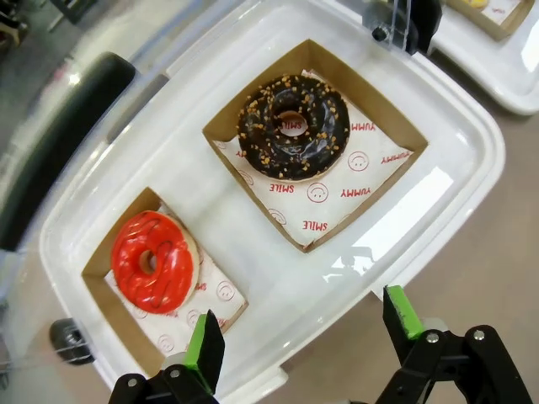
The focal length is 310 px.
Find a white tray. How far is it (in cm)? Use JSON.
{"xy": [296, 290], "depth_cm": 25.1}
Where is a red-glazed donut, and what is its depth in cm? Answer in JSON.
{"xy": [157, 290], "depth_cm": 24.5}
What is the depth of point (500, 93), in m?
0.21
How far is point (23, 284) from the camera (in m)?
0.34
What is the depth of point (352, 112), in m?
0.25
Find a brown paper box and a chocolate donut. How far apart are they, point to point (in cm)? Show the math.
Brown paper box: pixel (309, 56), depth: about 25.0 cm
Chocolate donut: pixel (281, 156), depth: about 23.4 cm
Difference in the image plane: about 9.9 cm
Depth difference = 25.0 - 23.4 = 1.6 cm
Straight-line distance = sqrt(difference in the image plane^2 + depth difference^2) = sqrt(9.9^2 + 1.6^2) = 10.0 cm
